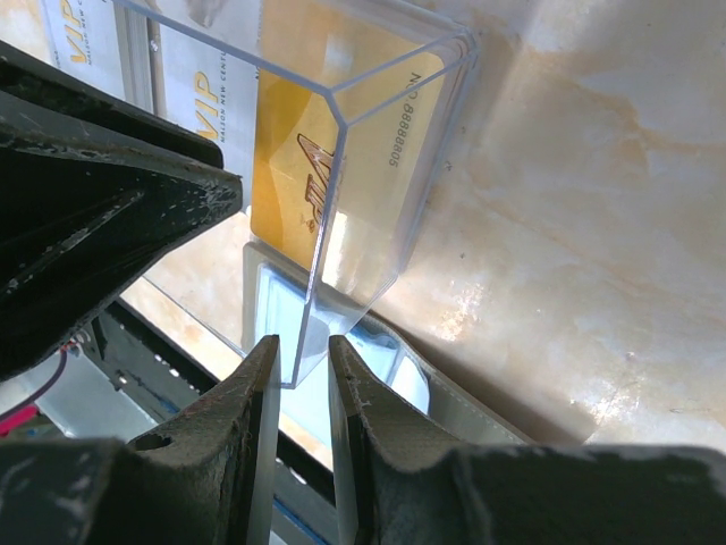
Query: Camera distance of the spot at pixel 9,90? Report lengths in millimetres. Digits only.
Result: 93
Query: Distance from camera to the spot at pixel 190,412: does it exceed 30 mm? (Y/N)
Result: Y
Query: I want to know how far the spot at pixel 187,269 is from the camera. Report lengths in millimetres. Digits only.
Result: 276
